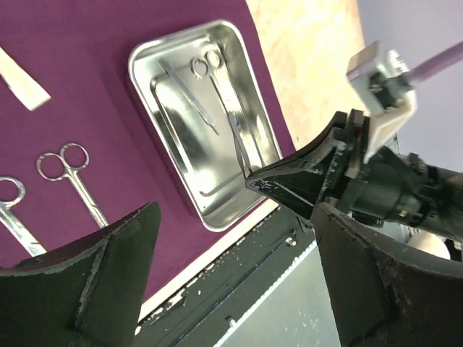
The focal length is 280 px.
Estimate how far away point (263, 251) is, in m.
0.48
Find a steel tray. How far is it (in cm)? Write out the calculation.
Position in the image: (192, 75)
Edges: (177, 32), (239, 217)
Size in pixels = sqrt((239 - 177)**2 + (217 - 32)**2) = 195 px
Real size ~ 24.5 cm
Depth = focal length * real size / size in pixels = 280 * 24.5 / 195 = 35.2 cm
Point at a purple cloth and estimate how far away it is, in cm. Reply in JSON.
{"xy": [73, 45], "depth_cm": 29.0}
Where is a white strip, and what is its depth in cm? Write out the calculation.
Position in the image: (26, 90)
Edges: (9, 88), (25, 72)
Size in pixels = sqrt((25 - 9)**2 + (88 - 72)**2) = 23 px
Real size ~ 2.1 cm
Depth = focal length * real size / size in pixels = 280 * 2.1 / 23 = 25.6 cm
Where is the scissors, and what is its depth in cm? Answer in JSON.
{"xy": [71, 171], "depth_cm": 30.0}
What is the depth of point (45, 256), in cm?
8.1
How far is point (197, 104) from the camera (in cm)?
38.1
